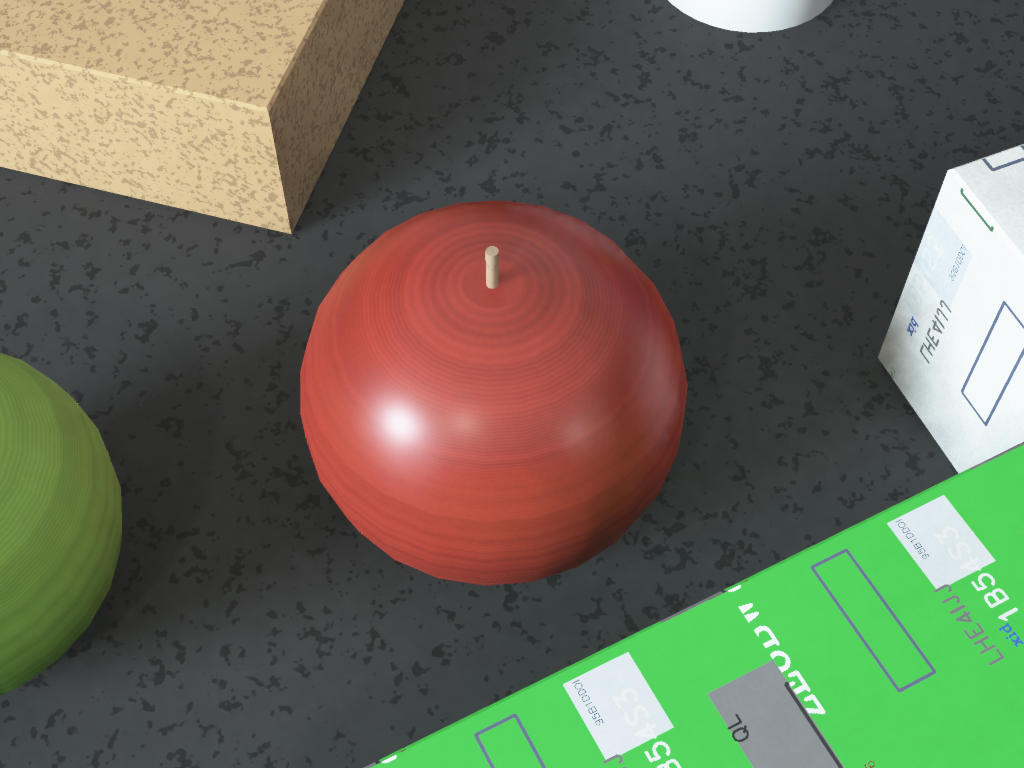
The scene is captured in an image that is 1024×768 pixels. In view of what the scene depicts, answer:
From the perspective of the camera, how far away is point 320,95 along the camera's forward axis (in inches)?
15.36

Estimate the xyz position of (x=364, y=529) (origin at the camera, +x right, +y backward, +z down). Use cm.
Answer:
(-3.1, -30.6, 3.1)

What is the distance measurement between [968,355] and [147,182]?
21.7 cm

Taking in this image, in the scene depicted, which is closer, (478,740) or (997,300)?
(478,740)

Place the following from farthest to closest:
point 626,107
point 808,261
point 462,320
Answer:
1. point 626,107
2. point 808,261
3. point 462,320

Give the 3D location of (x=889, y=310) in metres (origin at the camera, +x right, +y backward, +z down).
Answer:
(0.099, -0.381, -0.019)

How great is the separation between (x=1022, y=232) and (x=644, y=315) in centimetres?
8.1

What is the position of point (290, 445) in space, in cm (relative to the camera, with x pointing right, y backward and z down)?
(-5.4, -35.7, 1.5)

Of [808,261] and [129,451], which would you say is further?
[808,261]

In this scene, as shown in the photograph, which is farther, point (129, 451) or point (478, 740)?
point (129, 451)

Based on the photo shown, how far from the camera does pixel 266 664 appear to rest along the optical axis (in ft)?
1.068

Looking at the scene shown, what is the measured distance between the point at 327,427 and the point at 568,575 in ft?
0.247

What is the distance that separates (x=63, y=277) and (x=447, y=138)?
0.370 feet

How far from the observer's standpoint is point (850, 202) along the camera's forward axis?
0.402 meters

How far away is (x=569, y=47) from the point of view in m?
0.436

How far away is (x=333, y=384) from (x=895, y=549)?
0.373ft

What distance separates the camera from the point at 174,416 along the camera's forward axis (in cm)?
36.2

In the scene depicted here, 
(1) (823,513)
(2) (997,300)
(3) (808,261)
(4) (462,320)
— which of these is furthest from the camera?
(3) (808,261)

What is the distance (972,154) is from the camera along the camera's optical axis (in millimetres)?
412

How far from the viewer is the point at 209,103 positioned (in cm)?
35.9

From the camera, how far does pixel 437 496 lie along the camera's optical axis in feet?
0.934

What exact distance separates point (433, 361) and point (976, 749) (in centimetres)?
12.0

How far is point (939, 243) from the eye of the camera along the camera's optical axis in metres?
0.326
